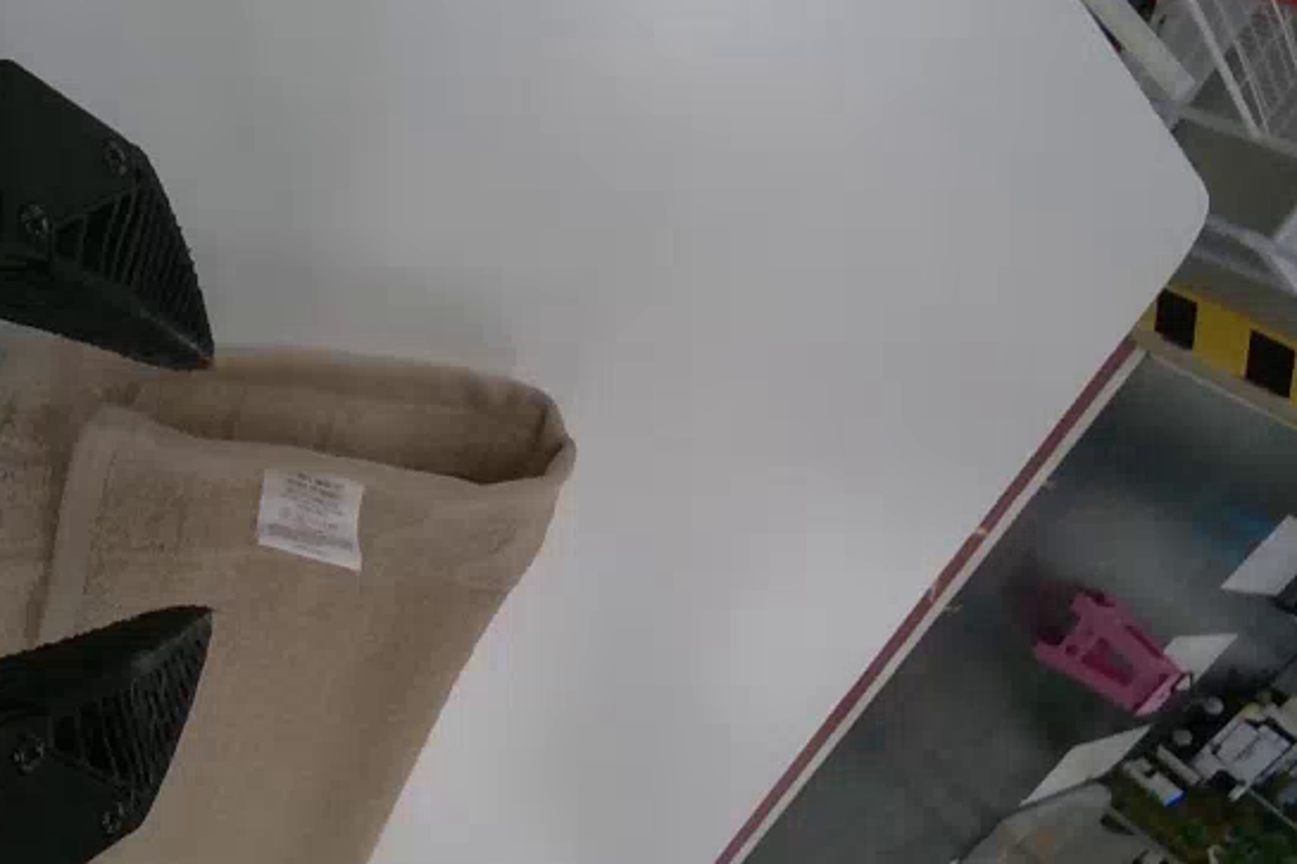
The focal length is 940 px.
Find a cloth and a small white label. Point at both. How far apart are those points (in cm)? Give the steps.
Cloth: at (108, 508), depth: about 25.1 cm
Small white label: at (310, 512), depth: about 26.4 cm
Gap across the image: about 5.2 cm
Depth gap = 26.4 - 25.1 = 1.3 cm
Total distance = sqrt(gap across the image^2 + depth gap^2) = sqrt(5.2^2 + 1.3^2) = 5.4 cm
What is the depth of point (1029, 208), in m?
0.407
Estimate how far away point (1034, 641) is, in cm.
396.0
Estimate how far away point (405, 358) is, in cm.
27.7
